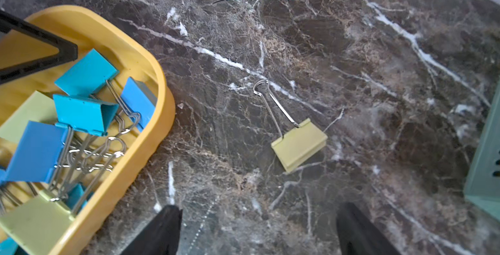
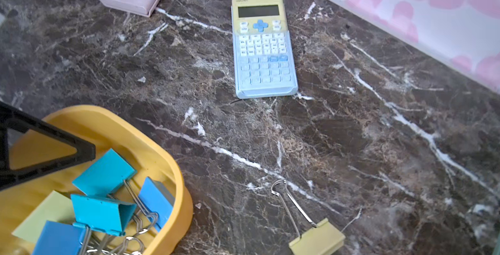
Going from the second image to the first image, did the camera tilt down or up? down
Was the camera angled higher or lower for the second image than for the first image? higher
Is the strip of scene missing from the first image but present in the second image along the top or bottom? top
